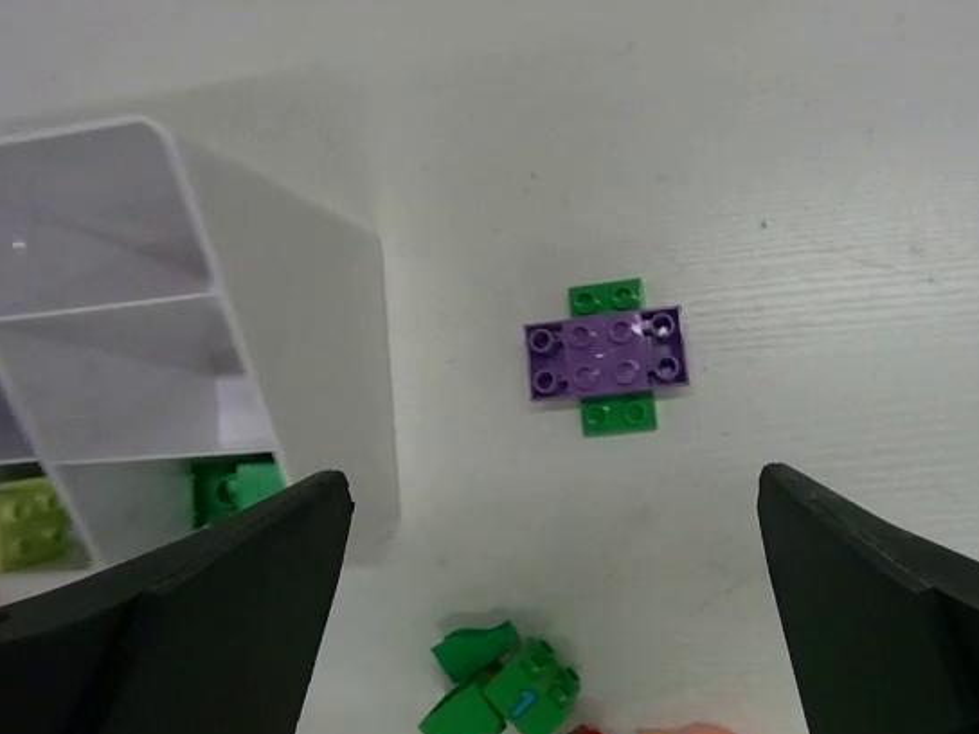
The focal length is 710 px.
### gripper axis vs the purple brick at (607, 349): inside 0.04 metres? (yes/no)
no

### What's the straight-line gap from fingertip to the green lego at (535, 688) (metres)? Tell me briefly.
That's about 0.169 metres.

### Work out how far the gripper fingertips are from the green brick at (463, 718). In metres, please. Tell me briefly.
Close to 0.186 metres.

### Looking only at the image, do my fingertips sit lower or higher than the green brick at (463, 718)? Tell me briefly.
In the image, the fingertips appear higher than the green brick at (463, 718).

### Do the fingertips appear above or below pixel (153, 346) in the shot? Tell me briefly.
In the shot, the fingertips are below pixel (153, 346).

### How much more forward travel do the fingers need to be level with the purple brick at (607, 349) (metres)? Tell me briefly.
About 0.112 metres, forward only.

